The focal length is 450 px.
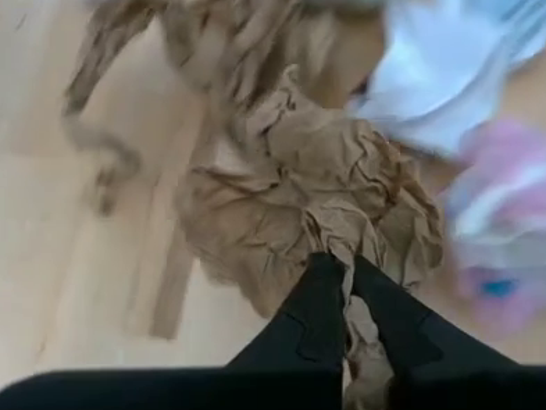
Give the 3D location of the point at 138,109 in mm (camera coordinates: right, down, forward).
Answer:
(-51, -37, 175)

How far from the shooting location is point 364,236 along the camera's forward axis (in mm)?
114

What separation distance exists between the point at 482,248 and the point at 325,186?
0.044m

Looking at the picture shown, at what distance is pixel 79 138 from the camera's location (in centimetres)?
17.7

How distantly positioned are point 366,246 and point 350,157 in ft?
0.085

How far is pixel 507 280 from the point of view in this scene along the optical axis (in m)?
0.116

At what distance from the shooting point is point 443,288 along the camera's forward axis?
5.06 inches

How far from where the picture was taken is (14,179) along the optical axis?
0.176 m

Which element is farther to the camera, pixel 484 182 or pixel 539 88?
pixel 539 88

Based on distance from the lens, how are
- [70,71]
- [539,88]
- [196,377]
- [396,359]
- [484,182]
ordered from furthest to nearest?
1. [70,71]
2. [539,88]
3. [484,182]
4. [396,359]
5. [196,377]

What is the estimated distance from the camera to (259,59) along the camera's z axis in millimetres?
151

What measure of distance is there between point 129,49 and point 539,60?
0.156 m

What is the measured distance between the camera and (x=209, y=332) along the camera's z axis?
5.57 inches

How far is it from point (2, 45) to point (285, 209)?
0.526ft

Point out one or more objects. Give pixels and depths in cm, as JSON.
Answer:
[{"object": "crumpled brown paper wad", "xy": [321, 206], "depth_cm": 11.9}]

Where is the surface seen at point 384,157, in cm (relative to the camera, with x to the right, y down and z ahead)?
(3.1, -1.3, 12.4)

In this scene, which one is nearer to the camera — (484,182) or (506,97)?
(484,182)

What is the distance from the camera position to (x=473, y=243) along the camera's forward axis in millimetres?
112
